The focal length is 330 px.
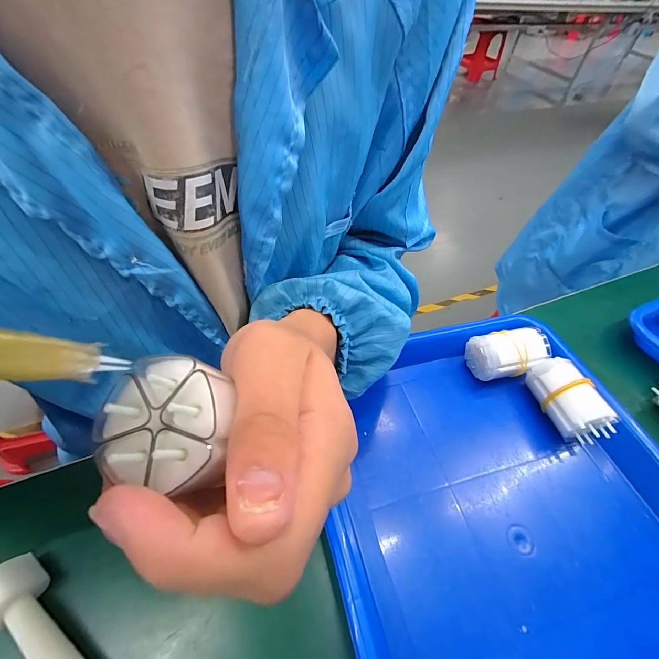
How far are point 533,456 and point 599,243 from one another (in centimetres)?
60.4

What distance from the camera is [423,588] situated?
0.205 metres

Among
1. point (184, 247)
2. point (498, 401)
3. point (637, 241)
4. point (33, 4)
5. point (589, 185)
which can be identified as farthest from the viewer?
point (589, 185)

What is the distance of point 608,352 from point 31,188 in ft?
1.510

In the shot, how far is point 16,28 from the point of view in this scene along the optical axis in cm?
10.8

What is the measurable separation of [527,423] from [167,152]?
1.028ft

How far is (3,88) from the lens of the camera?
11.0 cm

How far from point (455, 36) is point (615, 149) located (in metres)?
0.610

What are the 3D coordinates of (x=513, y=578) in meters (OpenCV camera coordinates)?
(0.116, 0.157, 0.209)

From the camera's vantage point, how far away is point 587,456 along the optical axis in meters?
0.262

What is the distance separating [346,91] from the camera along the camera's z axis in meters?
0.174

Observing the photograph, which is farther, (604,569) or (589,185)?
(589,185)

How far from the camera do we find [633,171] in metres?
0.598

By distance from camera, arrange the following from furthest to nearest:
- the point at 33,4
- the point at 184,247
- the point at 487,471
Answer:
1. the point at 487,471
2. the point at 184,247
3. the point at 33,4

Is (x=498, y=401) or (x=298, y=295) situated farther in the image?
(x=498, y=401)

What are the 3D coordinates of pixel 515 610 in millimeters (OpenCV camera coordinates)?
(111, 168, 199)

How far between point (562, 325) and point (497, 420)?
0.160m

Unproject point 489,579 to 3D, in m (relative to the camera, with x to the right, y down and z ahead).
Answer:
(0.100, 0.157, 0.209)

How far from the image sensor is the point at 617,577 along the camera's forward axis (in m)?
0.212

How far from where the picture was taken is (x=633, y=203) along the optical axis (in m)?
0.598

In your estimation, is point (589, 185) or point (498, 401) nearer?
point (498, 401)

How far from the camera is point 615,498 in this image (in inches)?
9.57

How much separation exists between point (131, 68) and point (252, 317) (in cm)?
13.1
